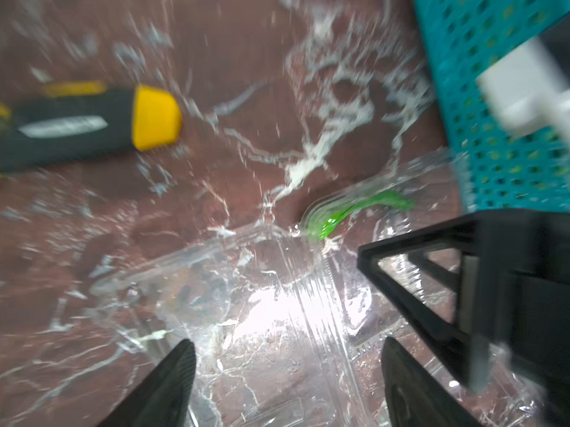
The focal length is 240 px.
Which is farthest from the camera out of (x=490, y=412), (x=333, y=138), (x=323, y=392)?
(x=490, y=412)

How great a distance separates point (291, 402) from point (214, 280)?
126 mm

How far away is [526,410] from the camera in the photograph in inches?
12.39

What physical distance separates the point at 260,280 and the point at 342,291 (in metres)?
0.08

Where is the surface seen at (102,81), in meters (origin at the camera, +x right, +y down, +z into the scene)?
(-0.113, -0.076, 0.148)

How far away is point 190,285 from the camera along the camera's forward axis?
0.18 m

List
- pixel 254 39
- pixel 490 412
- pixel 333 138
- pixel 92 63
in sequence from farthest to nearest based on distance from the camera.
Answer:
pixel 490 412 > pixel 333 138 > pixel 254 39 > pixel 92 63

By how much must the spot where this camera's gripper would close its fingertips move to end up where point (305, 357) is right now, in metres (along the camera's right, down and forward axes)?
(0.017, 0.067, 0.114)

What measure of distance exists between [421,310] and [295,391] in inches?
5.77

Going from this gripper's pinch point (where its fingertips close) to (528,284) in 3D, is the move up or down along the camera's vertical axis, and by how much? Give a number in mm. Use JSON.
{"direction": "up", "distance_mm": 26}

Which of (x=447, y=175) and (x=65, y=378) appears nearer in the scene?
(x=65, y=378)

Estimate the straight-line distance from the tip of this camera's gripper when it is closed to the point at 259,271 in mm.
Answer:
97

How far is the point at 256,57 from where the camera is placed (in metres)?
0.17

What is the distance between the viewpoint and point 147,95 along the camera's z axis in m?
0.14

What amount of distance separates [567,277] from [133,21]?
24.4 cm

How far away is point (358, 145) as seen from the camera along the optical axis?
204 mm

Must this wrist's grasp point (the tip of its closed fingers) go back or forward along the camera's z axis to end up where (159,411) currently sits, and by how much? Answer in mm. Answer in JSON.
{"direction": "back", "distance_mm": 25}

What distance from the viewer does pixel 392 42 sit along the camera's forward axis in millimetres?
203

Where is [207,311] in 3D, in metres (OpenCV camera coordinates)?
(-0.059, 0.069, 0.181)

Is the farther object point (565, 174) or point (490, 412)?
point (490, 412)

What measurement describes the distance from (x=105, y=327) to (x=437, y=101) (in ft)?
1.05

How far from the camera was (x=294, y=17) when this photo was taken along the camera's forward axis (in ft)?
0.58

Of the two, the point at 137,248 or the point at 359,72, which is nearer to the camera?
the point at 137,248

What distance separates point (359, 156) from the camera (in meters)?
0.20

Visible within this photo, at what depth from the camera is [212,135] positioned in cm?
17.0

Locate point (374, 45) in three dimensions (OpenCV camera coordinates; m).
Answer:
(0.075, -0.131, 0.199)

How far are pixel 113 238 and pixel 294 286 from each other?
134 millimetres
